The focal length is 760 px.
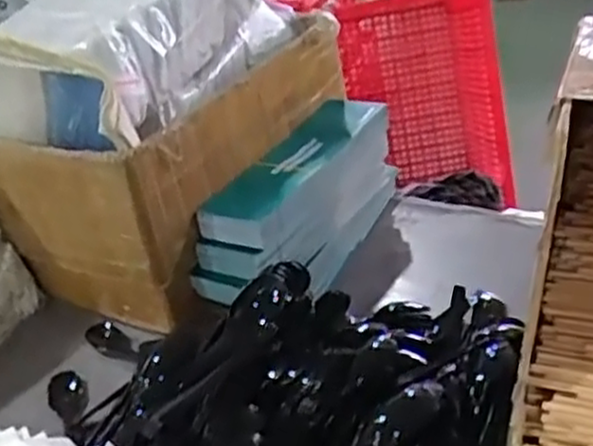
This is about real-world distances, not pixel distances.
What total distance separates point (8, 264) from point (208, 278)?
24.4 centimetres

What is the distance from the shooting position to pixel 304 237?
81.6 centimetres

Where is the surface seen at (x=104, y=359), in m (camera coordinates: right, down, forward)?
(-0.198, 0.141, 0.781)

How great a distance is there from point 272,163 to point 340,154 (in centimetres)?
9.1

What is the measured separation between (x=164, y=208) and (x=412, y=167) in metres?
1.32

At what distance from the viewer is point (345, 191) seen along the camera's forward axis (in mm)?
877

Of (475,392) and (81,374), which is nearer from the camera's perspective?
(475,392)

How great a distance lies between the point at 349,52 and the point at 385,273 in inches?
48.53

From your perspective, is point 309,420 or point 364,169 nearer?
point 309,420

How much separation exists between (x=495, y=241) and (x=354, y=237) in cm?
16.4

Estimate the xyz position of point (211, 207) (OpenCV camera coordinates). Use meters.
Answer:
(-0.084, -0.015, 0.749)

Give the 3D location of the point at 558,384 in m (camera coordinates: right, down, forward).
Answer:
(0.190, 0.118, 0.558)

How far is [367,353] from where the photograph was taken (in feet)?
1.98

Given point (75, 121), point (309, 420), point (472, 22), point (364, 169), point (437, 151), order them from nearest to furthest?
point (309, 420), point (75, 121), point (364, 169), point (472, 22), point (437, 151)

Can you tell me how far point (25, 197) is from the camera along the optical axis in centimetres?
78.7

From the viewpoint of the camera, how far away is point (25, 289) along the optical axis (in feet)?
2.81

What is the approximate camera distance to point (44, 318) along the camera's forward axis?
0.83 metres

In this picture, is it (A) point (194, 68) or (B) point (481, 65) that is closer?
(A) point (194, 68)

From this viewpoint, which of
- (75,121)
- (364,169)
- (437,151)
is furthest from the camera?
(437,151)

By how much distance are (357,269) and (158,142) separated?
0.801ft

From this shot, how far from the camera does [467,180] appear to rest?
167.6 centimetres

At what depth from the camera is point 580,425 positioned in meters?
0.53

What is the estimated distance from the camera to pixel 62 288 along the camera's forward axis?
0.86m
